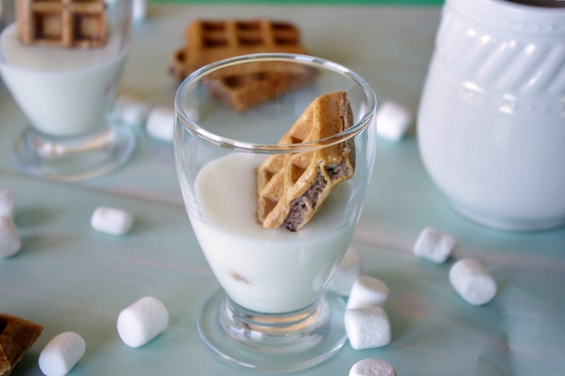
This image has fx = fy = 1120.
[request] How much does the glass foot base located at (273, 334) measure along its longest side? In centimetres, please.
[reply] Probably 4.4 cm.
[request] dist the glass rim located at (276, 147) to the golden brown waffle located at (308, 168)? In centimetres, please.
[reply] Estimated: 1.2 cm.
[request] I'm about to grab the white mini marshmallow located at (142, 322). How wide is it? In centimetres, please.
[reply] Just about 1.2 cm.
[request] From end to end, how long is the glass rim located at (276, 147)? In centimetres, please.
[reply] Looks like 5.6 cm.
